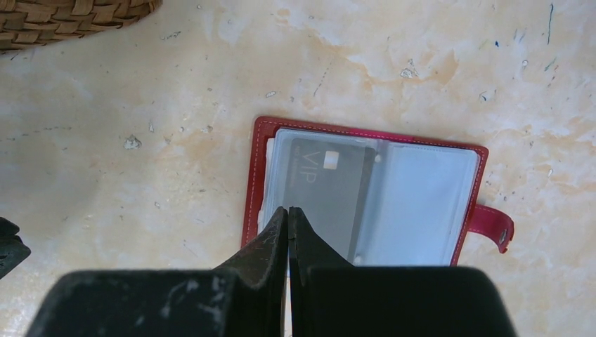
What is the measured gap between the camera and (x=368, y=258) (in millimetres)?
207

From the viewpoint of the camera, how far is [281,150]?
18.5cm

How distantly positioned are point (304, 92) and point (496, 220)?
16.1 cm

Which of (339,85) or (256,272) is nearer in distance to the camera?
(256,272)

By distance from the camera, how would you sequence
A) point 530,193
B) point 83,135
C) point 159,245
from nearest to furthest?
1. point 83,135
2. point 159,245
3. point 530,193

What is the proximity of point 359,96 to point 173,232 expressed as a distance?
0.144 metres

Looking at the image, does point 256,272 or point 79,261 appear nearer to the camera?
point 256,272

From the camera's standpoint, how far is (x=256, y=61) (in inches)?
6.85

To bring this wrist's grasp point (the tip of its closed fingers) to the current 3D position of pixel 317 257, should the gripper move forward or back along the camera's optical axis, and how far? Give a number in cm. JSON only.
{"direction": "back", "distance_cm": 6.4}

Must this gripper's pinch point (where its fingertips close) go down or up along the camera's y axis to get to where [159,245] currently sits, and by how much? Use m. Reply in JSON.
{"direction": "down", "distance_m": 0.027}

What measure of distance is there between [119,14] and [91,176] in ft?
0.299

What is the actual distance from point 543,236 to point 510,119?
0.337 feet

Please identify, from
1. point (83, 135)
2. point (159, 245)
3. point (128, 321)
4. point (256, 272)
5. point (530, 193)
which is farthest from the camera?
point (530, 193)

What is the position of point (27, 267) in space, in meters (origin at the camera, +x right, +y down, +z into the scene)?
(-0.164, 0.059, 0.182)

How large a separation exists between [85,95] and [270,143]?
0.105 meters

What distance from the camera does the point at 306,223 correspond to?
4.64 inches

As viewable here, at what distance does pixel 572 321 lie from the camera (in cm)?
26.3

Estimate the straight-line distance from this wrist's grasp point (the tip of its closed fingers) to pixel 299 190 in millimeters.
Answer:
43

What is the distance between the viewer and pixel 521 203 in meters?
0.225

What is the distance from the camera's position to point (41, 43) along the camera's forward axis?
0.150 metres

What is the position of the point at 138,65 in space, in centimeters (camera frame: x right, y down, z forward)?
(-8.7, -5.8, 16.5)

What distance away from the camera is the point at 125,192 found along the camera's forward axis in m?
0.180

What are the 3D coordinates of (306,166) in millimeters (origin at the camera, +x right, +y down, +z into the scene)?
(5, -3, 189)

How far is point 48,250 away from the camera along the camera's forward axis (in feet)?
0.595

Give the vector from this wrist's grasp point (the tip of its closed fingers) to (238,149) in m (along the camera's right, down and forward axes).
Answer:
(-0.032, -0.033, 0.035)

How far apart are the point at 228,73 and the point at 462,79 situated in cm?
14.8

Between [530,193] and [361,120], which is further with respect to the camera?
[530,193]
